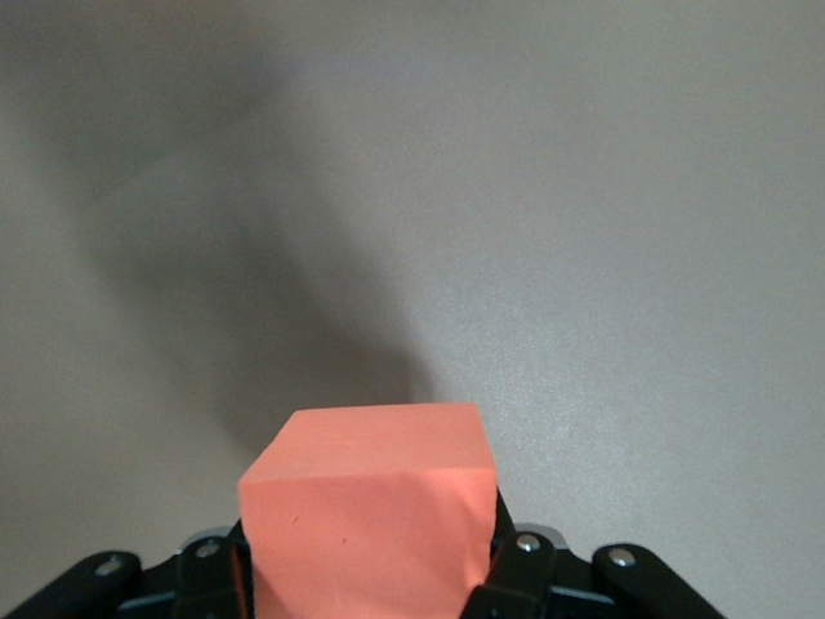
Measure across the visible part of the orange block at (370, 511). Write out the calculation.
Real span ≈ 5.8 cm
Edges: (240, 511), (494, 511)
Apparent span = 494 - 240 = 254 px
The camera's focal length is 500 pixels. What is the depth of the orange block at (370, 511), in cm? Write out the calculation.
Distance from the camera = focal length * real span / apparent span = 500 * 5.8 / 254 = 11.4 cm
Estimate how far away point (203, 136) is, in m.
0.220
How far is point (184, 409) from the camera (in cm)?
22.2
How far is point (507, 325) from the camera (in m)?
0.224
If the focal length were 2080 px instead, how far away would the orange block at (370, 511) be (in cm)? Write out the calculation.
Distance from the camera = focal length * real span / apparent span = 2080 * 5.8 / 254 = 47.5 cm
